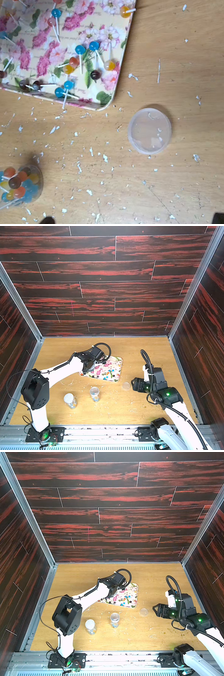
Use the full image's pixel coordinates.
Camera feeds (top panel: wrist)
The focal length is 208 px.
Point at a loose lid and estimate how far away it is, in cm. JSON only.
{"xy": [150, 131], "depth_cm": 26.8}
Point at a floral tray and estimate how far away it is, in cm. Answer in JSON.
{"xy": [102, 30], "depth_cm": 32.4}
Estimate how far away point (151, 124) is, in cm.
26.8
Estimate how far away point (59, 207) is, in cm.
30.5
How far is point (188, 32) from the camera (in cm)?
27.2
